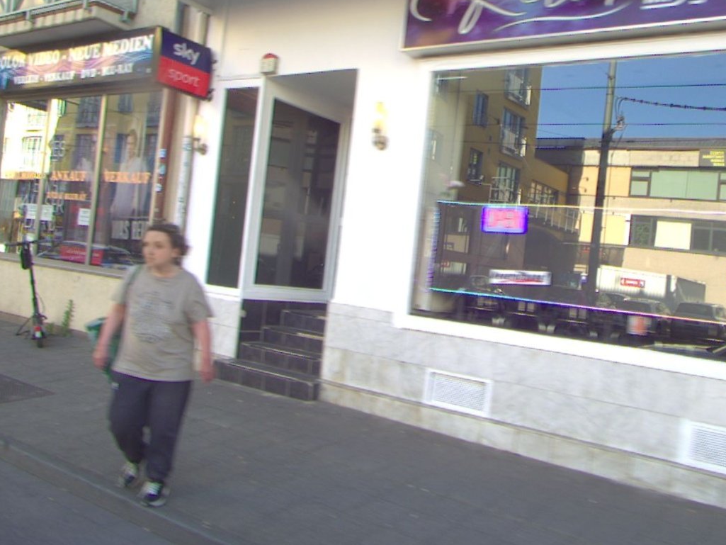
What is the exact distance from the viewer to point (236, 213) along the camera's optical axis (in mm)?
7734

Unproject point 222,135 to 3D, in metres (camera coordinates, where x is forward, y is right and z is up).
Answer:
(7.97, -1.50, 1.44)

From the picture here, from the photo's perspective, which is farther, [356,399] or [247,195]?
[247,195]

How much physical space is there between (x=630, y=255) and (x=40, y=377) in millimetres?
5847

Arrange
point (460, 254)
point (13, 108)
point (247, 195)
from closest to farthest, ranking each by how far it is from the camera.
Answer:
point (460, 254), point (247, 195), point (13, 108)

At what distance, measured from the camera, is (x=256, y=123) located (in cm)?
752

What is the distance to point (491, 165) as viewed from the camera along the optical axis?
12.1 meters

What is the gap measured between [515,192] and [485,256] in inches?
324

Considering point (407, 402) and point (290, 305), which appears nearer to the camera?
point (407, 402)

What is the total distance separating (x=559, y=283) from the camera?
5237mm

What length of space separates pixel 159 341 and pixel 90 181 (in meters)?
6.97

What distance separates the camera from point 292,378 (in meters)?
6.79

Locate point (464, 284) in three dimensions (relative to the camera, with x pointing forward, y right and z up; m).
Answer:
(5.85, 0.87, -0.10)

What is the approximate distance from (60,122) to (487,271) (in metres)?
9.10

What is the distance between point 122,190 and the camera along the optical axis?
9.93 meters

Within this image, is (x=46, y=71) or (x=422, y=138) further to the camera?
(x=46, y=71)

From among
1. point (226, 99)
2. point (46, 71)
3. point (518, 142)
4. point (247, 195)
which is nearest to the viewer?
point (247, 195)

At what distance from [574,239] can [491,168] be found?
7.04 m

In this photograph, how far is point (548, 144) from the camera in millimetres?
9189

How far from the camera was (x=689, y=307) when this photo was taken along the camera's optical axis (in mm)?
4662

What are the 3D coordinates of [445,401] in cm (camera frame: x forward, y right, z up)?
(585, 71, -105)

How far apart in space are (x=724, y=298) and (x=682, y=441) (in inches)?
38.8

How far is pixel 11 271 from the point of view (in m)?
10.8
